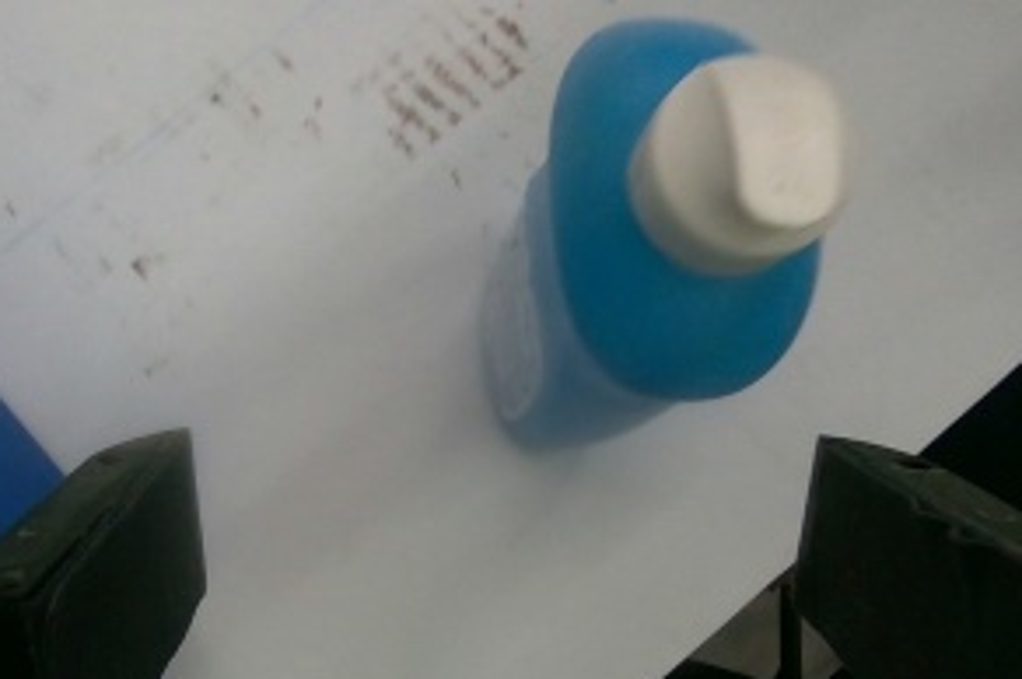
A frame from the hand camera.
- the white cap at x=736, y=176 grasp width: 3 centimetres
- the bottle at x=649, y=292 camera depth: 13 centimetres
